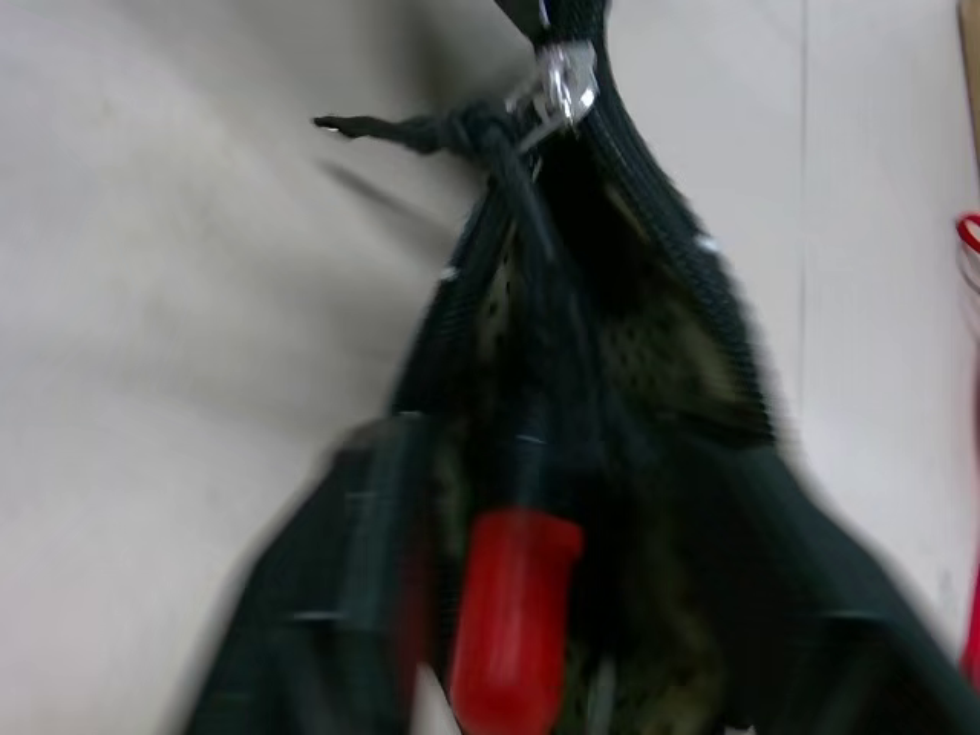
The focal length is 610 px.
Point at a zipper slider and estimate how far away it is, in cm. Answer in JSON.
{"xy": [559, 92], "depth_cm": 10.0}
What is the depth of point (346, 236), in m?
0.18
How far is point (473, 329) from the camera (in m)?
0.11
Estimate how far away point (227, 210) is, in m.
0.16
